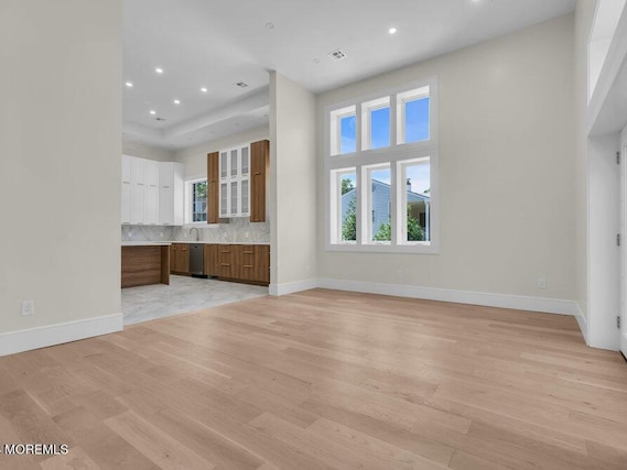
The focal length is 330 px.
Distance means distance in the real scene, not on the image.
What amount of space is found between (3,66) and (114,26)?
1.05 metres

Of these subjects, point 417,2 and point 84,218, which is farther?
point 417,2

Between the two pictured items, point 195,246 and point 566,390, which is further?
point 195,246

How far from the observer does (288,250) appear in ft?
17.6

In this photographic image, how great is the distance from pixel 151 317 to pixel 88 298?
0.87 metres

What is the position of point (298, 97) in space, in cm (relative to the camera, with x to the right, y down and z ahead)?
(-26, -235, 562)

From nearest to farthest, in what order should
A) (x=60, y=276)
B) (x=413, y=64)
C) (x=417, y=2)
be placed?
(x=60, y=276), (x=417, y=2), (x=413, y=64)

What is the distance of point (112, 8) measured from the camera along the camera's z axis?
10.4ft

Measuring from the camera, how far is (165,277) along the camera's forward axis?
21.0ft

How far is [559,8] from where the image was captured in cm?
372

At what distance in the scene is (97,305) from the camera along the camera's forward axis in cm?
310

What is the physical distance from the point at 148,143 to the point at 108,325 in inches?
264

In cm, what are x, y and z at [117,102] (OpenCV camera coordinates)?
(-193, -130, 322)

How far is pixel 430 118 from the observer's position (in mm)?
4790

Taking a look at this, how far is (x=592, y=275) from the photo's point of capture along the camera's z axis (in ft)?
8.89

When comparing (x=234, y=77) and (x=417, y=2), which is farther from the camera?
(x=234, y=77)

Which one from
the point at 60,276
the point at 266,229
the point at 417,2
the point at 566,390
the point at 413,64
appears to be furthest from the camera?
the point at 266,229

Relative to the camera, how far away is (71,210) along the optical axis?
9.56 ft

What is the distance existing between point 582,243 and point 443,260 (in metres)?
1.69

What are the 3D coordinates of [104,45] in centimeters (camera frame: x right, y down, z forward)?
(-199, -180, 312)

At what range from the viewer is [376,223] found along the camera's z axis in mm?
5529

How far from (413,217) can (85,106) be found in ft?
14.1

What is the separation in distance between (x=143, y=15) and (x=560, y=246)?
5565 millimetres
